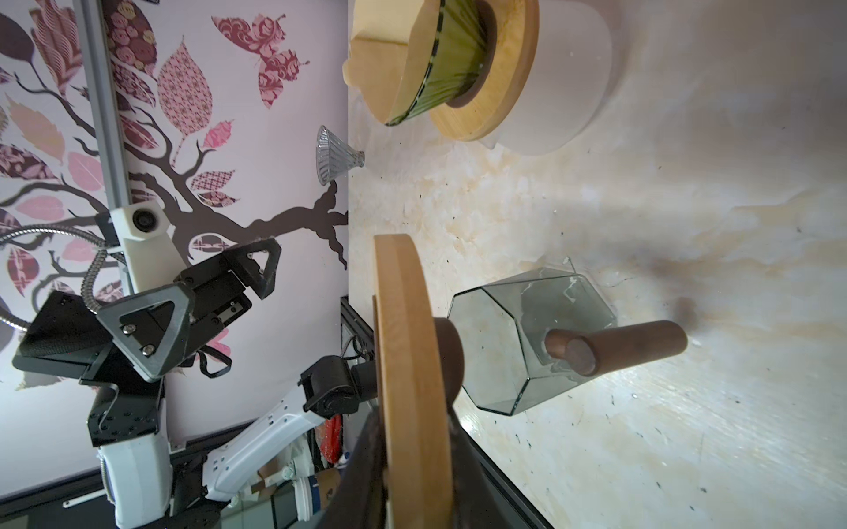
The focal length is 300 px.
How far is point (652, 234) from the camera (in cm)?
19.6
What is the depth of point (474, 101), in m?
0.195
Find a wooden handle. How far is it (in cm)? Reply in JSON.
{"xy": [613, 349], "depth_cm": 14.6}
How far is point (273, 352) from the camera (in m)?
0.784
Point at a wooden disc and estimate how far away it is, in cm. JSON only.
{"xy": [413, 404], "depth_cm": 5.9}
